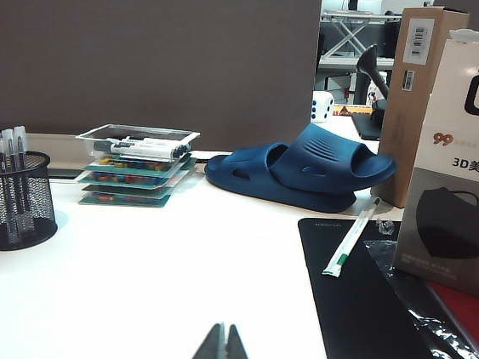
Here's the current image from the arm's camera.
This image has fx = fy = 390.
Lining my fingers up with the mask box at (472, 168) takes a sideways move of 20.1 cm right.
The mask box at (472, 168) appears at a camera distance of 36.3 cm.
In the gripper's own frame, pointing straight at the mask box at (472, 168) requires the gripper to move down.
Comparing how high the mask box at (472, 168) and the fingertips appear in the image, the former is higher.
